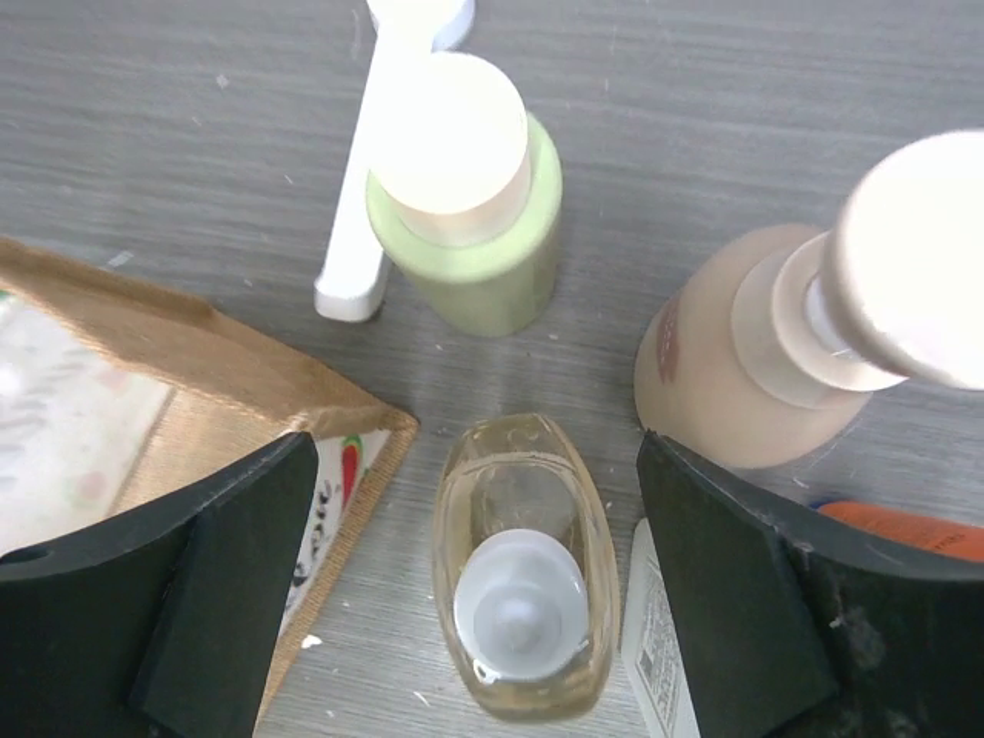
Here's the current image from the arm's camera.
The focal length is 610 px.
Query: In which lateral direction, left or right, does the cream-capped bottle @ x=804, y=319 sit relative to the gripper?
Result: right
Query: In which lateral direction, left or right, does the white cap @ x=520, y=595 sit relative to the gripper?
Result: right
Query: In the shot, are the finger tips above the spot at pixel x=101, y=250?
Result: no
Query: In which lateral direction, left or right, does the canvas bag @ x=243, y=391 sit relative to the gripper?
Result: left
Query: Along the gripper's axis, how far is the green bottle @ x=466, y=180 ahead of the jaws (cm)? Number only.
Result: 7
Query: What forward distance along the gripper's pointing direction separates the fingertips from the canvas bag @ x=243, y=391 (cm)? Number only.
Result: 4
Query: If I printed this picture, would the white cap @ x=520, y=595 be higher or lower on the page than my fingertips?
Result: lower
